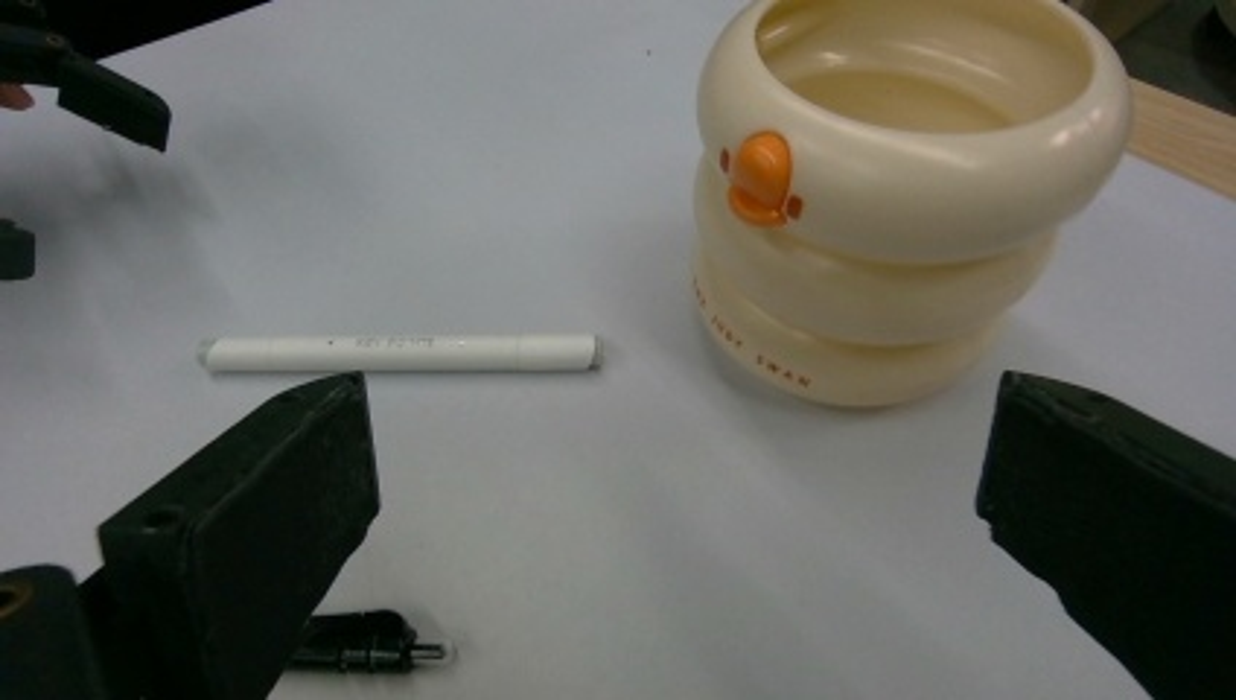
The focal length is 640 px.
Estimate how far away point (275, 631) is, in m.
0.07
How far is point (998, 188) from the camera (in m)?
0.13
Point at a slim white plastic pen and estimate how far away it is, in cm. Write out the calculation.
Location: (400, 351)
Endpoints: (199, 352), (601, 352)
Span in pixels = 601 - 199 = 402 px
Actual span ≈ 14.5 cm
Depth = focal length · actual span / span in pixels = 640 · 14.5 / 402 = 23.1 cm
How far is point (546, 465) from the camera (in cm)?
20.2
